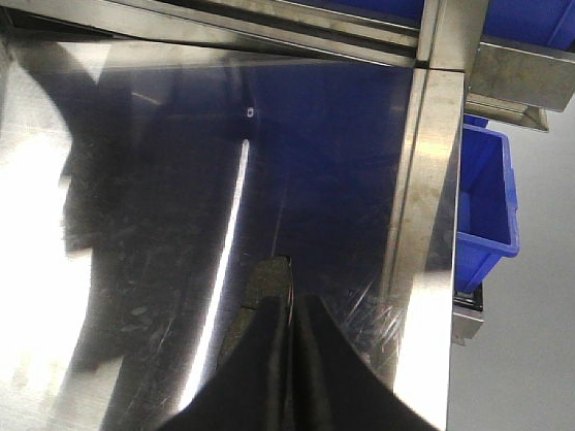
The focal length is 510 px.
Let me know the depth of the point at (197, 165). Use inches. 18.8 inches
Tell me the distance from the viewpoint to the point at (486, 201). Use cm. 115.5 centimetres
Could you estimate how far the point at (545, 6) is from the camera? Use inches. 23.4 inches
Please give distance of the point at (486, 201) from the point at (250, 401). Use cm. 117.5 centimetres
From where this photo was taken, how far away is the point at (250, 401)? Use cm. 7.4 centimetres
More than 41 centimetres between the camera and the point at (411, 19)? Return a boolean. true
